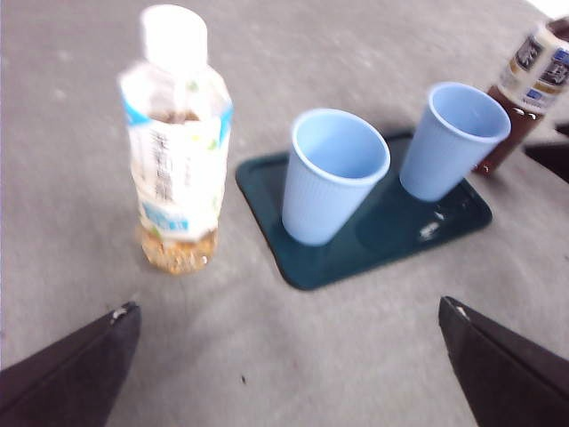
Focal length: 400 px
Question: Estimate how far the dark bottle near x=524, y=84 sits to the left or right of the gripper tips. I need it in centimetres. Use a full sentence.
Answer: The lateral move that lines the hand up with the dark bottle near x=524, y=84 is 23.7 centimetres right.

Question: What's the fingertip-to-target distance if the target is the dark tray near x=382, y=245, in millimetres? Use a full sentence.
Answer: The gap from the gripper tips to the dark tray near x=382, y=245 is around 307 millimetres.

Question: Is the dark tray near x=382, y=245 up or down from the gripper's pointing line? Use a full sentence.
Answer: In the end effector's frame, pointing straight at the dark tray near x=382, y=245 requires the gripper to move down.

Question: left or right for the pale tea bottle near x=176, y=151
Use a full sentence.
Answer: To line up with the pale tea bottle near x=176, y=151, the gripper must shift left.

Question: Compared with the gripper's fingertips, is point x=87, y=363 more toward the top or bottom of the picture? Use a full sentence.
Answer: Point x=87, y=363 is closer to the bottom edge than the gripper's fingertips.

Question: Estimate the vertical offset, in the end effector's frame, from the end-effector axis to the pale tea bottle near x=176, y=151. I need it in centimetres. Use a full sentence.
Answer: The up/down offset of the pale tea bottle near x=176, y=151 from the tool axis, in the gripper's own frame, is 2.3 centimetres up.

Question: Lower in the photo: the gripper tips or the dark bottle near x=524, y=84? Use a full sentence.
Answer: The gripper tips are lower in the photo.

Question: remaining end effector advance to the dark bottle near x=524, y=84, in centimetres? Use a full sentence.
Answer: Along the gripper's pointing direction, the dark bottle near x=524, y=84 lies ahead of the fingertips by 32.8 centimetres.

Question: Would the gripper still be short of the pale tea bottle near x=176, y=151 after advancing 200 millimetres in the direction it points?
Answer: No.

